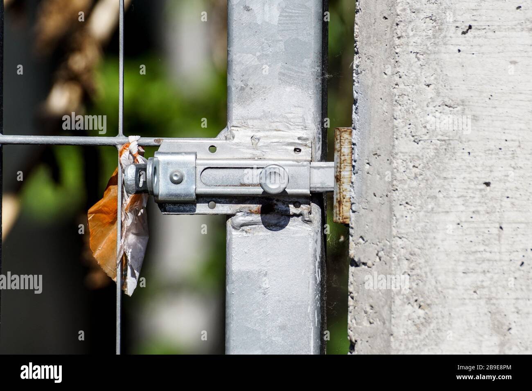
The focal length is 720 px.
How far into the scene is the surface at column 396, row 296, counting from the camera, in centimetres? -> 42.0 centimeters
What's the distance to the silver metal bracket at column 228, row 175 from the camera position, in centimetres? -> 44.1 centimeters
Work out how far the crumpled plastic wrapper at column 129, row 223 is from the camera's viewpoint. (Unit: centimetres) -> 48.0 centimeters
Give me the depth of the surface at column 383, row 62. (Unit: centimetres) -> 42.6 centimeters
